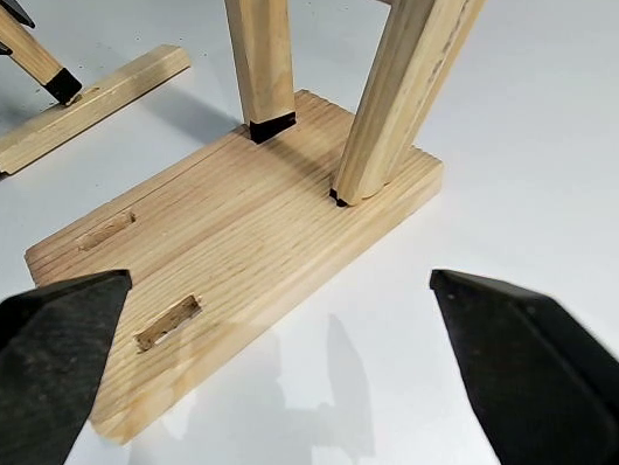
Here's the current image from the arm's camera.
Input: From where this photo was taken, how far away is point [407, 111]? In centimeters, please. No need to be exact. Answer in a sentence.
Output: The z-distance from the camera to point [407, 111] is 16 centimeters.
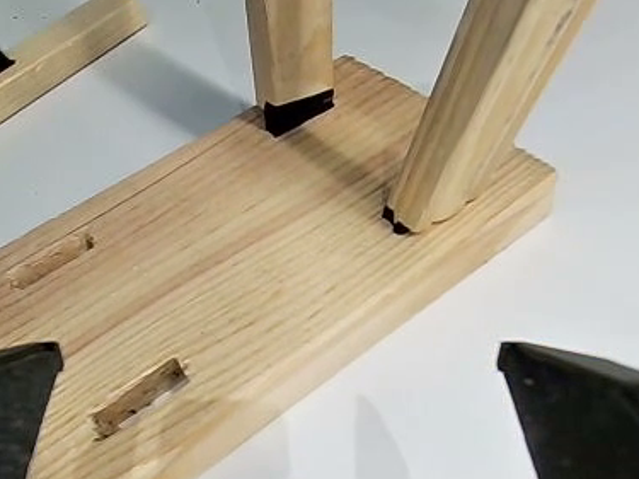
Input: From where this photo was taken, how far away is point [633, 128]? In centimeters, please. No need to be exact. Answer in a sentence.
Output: The z-distance from the camera to point [633, 128] is 26 centimeters.
